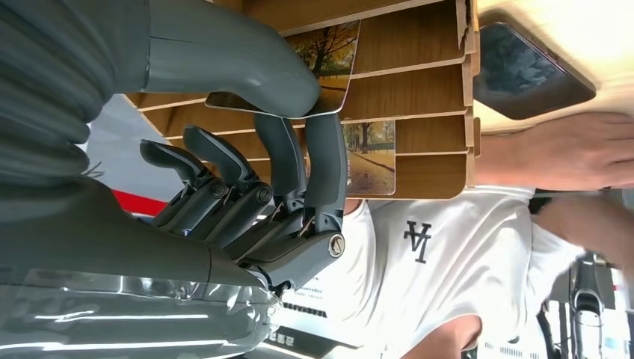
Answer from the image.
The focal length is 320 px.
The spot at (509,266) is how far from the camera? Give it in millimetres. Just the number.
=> 457
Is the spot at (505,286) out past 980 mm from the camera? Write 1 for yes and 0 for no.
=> 0
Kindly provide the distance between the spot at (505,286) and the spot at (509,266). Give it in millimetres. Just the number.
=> 29
